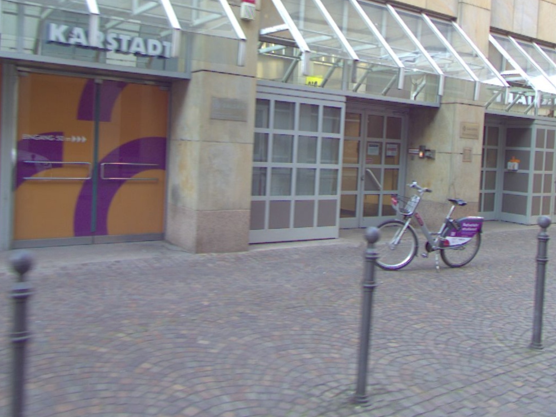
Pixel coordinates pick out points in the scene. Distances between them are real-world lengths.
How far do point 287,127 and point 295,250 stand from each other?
1819mm

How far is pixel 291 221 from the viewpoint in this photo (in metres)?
8.64

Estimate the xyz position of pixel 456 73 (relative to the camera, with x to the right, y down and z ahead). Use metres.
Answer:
(3.29, -2.41, 10.04)

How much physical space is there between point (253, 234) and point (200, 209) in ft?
4.03

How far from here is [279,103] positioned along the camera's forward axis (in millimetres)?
8456

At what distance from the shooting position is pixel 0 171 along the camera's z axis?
6.73 metres

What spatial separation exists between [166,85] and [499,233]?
6.79m

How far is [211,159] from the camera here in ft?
24.0

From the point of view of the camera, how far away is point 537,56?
11955 millimetres

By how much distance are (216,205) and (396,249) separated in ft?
8.12

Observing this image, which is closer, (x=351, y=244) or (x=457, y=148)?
(x=351, y=244)

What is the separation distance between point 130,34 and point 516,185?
954cm

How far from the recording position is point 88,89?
23.8ft

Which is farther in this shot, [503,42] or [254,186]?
[503,42]

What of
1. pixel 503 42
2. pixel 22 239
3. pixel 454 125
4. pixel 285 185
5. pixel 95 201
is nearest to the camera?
pixel 22 239

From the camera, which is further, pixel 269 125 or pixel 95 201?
pixel 269 125

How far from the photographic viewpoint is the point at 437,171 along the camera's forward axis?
34.2ft

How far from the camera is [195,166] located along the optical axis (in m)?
7.17

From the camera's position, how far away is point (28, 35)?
616cm

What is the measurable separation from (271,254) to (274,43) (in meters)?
3.19

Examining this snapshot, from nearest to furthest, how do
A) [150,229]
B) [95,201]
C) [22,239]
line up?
1. [22,239]
2. [95,201]
3. [150,229]

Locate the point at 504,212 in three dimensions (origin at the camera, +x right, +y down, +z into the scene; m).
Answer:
(5.25, 0.07, 12.96)

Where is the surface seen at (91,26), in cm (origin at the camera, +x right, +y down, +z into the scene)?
(-192, -180, 543)
